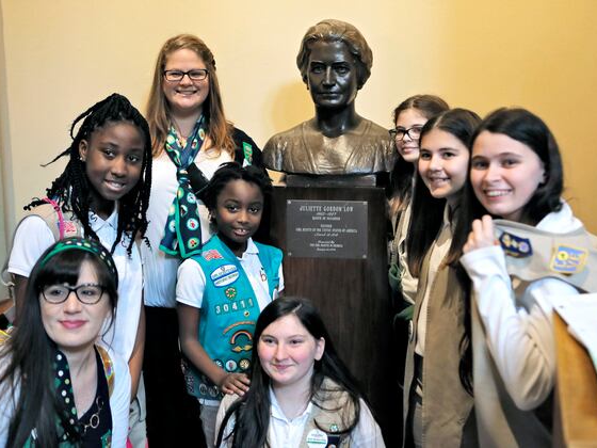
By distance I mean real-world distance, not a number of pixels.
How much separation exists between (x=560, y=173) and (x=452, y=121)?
55 cm

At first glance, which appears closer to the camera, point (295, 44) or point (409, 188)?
point (409, 188)

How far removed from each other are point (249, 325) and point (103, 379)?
0.72 meters

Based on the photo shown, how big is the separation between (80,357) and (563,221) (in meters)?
1.44

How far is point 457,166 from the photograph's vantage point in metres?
2.13

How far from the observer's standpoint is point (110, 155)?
2.26 meters

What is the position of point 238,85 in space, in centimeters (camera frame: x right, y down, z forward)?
(-40, -93, 416)

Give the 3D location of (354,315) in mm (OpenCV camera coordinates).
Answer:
(266, 433, 2953)

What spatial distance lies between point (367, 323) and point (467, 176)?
129 cm

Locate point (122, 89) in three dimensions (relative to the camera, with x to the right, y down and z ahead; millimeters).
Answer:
(-1205, -921, 4242)

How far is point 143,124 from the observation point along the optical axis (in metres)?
2.38

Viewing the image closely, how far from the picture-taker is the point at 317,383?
7.04 ft

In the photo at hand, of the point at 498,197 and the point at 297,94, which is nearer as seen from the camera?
the point at 498,197

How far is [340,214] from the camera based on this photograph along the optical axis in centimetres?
293

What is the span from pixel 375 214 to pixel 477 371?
1.33 m

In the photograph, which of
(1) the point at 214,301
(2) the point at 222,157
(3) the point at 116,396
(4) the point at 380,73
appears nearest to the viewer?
(3) the point at 116,396

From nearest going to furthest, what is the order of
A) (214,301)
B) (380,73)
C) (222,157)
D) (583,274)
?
(583,274) < (214,301) < (222,157) < (380,73)

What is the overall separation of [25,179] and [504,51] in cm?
332

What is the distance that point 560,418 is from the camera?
1.28 m

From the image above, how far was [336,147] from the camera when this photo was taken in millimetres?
3113

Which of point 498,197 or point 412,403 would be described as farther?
point 412,403

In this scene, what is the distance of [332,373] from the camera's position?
86.4 inches

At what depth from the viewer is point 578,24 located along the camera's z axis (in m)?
3.60
